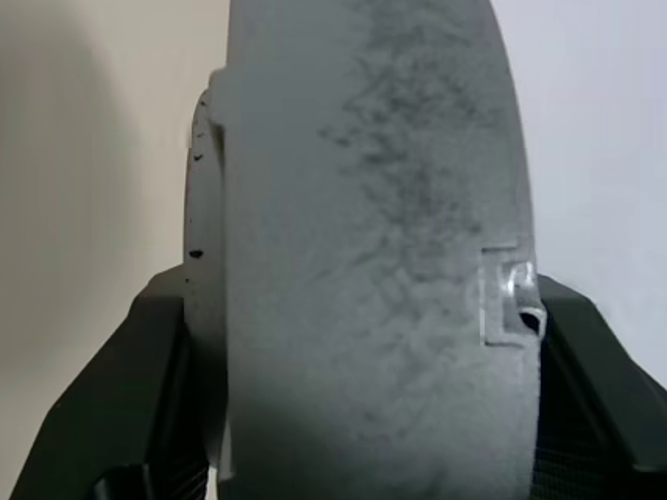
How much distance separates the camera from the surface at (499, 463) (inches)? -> 2.5 inches
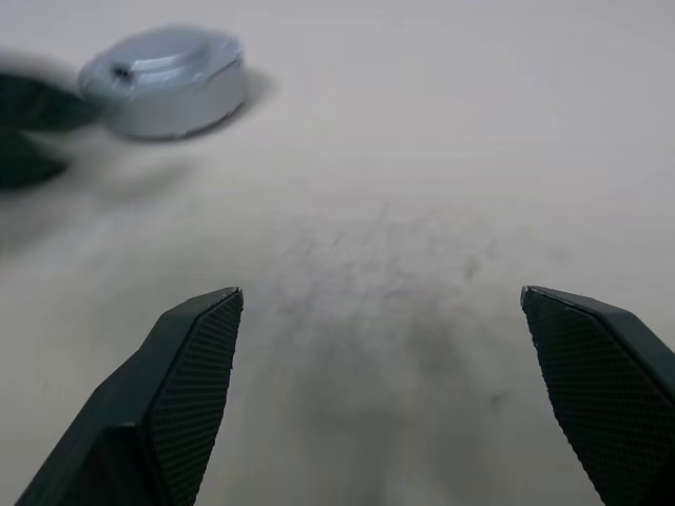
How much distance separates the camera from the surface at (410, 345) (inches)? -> 5.2 inches
